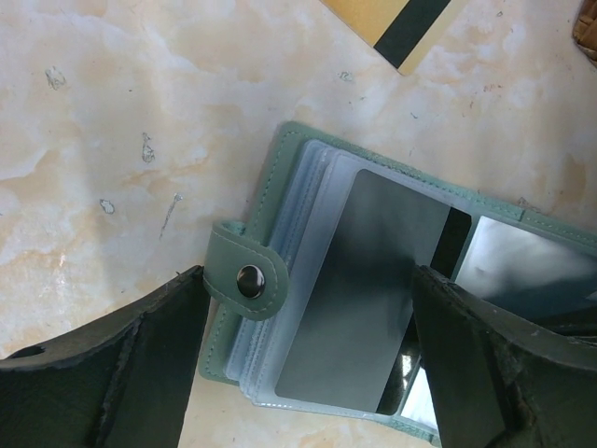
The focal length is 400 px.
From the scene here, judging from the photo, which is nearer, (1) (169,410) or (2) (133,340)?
(2) (133,340)

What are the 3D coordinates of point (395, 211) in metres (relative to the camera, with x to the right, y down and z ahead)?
(0.035, -0.005, 0.145)

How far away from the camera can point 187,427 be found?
6.37 inches

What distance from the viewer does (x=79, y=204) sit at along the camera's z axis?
14.7 centimetres

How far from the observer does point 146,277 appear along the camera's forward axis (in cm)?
15.3

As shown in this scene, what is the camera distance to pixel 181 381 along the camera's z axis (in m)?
0.119

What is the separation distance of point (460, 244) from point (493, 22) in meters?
0.090

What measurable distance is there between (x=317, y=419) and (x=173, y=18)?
0.545 feet

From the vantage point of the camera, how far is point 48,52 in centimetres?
14.0

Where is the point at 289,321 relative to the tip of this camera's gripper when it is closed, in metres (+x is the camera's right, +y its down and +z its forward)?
(-0.007, 0.016, -0.005)

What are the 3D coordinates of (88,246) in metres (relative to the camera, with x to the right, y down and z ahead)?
(-0.077, 0.008, 0.149)

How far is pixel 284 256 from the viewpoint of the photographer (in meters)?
0.144

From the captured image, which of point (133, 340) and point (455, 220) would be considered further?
point (455, 220)

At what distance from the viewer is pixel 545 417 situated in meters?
0.064

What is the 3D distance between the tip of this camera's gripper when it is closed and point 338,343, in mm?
28

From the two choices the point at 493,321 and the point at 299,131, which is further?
the point at 299,131

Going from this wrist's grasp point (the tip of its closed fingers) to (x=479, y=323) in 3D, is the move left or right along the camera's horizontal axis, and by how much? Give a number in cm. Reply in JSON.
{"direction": "right", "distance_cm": 3.8}

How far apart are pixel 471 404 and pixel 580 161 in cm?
13.2

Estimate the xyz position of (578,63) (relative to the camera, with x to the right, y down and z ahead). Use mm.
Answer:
(118, -68, 165)

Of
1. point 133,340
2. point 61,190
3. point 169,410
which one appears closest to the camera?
point 133,340

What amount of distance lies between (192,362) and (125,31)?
116 mm

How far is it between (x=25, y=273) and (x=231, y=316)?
76 millimetres

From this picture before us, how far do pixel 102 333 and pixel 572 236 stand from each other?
0.574 ft

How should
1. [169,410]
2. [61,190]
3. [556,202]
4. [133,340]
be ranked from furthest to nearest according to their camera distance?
[556,202], [61,190], [169,410], [133,340]

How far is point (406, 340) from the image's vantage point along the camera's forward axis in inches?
6.20

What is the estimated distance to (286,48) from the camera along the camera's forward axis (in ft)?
0.492

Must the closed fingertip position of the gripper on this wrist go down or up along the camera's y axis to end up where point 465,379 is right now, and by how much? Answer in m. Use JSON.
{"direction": "down", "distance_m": 0.019}
